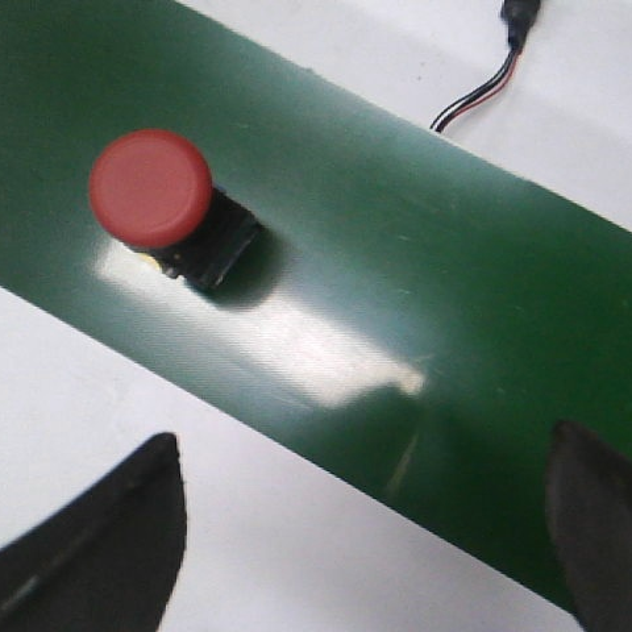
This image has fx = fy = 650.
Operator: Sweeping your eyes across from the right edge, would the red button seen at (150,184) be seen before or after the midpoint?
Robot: after
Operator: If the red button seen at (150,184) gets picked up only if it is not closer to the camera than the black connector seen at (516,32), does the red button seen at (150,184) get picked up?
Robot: no
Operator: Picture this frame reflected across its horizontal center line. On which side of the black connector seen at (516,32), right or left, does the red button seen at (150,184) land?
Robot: left
